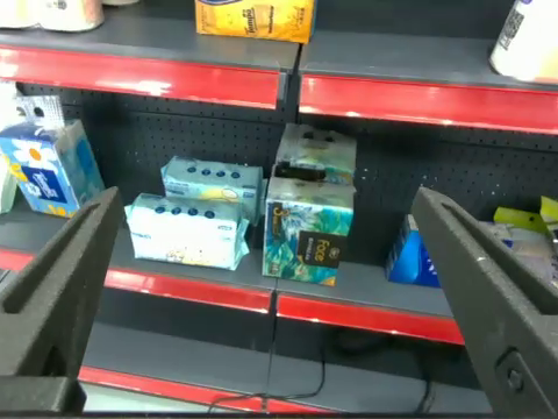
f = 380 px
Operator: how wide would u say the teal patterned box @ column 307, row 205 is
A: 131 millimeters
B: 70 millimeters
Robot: A
